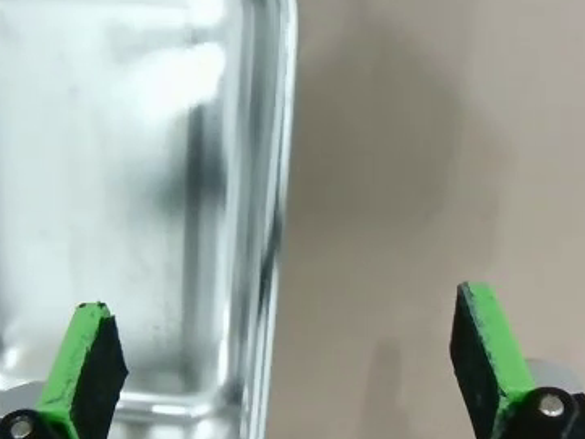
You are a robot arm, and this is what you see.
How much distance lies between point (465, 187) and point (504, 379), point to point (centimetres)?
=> 10.0cm.
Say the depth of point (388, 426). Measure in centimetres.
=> 22.9cm.
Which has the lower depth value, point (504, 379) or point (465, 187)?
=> Point (504, 379).
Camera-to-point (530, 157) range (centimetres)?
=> 19.0cm.
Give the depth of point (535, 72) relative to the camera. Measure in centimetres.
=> 17.9cm.
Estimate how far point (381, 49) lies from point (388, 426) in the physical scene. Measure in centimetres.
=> 14.7cm.
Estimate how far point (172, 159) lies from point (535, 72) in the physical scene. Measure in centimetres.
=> 12.2cm.
